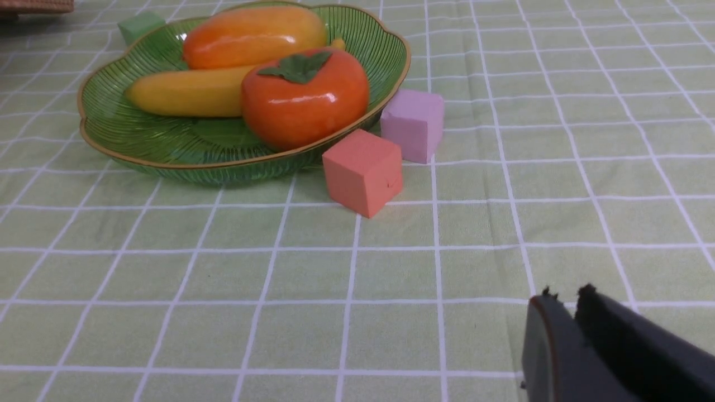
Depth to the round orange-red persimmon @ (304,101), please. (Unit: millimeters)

316mm

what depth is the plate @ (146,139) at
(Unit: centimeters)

38.6cm

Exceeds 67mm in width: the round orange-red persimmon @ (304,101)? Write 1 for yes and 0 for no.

1

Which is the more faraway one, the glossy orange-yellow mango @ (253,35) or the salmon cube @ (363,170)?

The glossy orange-yellow mango

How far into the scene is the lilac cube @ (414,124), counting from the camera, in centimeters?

33.1cm

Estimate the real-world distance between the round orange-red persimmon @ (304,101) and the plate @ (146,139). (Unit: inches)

5.8in

